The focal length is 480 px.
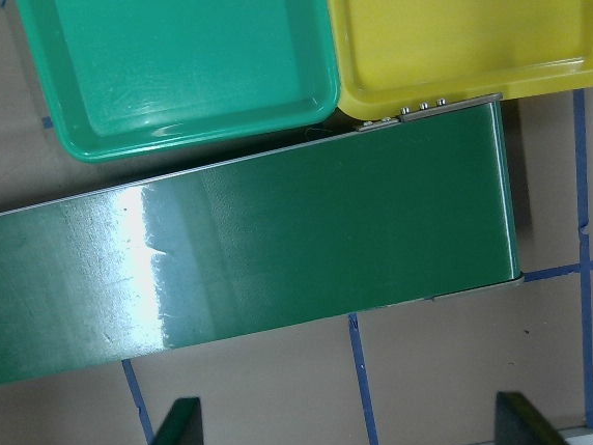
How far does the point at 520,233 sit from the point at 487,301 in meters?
0.076

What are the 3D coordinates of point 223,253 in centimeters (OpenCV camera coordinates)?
(-6.2, 2.6, 40.8)

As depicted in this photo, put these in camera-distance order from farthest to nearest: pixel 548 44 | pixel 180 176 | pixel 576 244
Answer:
pixel 576 244
pixel 548 44
pixel 180 176

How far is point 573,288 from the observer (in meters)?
0.478

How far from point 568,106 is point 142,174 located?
1.312 feet

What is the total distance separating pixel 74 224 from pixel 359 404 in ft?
1.113

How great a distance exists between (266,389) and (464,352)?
214mm

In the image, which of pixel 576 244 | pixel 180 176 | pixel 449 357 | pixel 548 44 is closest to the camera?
pixel 180 176

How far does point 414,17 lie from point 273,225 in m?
0.218

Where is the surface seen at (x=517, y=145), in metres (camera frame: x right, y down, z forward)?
(0.206, -0.071, 0.444)

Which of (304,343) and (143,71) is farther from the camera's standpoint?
(304,343)

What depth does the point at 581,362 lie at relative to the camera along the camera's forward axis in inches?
19.67

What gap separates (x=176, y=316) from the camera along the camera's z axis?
0.423 meters

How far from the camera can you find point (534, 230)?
46.4 centimetres

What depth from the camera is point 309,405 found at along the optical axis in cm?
52.2

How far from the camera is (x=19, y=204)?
0.476 m

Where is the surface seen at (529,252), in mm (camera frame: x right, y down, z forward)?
(230, 30, 470)

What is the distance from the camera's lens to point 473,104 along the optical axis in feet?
1.217

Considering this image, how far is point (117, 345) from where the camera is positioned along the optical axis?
43.0 cm

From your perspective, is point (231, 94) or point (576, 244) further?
point (576, 244)

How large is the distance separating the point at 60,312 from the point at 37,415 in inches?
7.57

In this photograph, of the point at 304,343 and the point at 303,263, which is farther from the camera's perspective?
the point at 304,343

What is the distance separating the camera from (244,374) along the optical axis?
51.4 centimetres
